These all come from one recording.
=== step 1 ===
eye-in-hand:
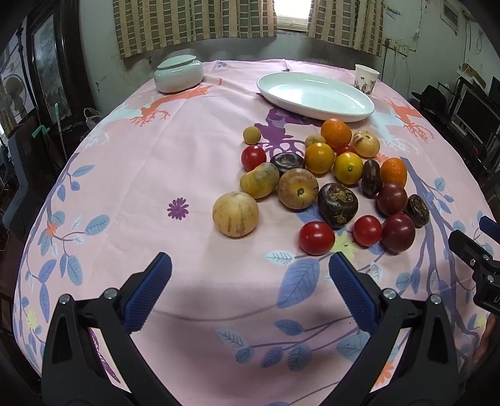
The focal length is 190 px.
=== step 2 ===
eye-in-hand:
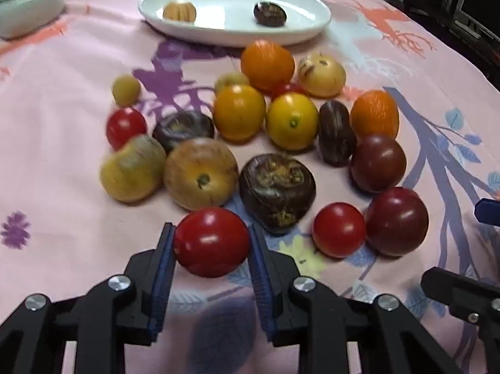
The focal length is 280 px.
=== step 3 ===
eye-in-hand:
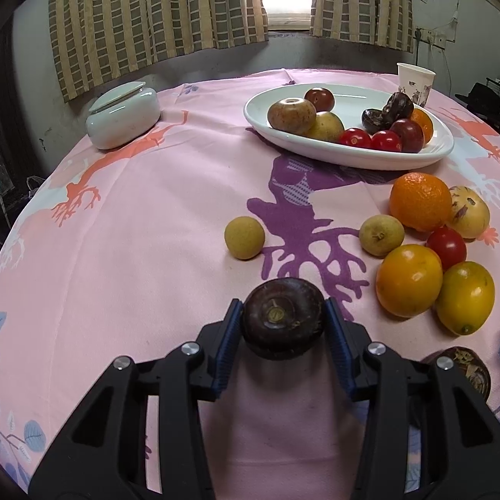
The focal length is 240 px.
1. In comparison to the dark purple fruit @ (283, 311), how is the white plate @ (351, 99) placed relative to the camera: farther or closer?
farther
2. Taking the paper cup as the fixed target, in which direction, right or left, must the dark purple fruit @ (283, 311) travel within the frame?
right
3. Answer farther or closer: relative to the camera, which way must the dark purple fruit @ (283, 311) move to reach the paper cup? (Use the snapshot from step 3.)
farther
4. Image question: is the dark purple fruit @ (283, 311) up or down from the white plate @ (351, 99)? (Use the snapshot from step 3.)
down
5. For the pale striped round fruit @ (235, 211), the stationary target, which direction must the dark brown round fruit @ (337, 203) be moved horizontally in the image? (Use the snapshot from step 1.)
left
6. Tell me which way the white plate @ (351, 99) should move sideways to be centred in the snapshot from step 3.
left
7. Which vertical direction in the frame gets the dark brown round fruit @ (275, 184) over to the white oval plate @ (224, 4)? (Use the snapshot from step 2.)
up
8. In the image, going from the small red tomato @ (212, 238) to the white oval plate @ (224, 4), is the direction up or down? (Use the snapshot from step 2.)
up
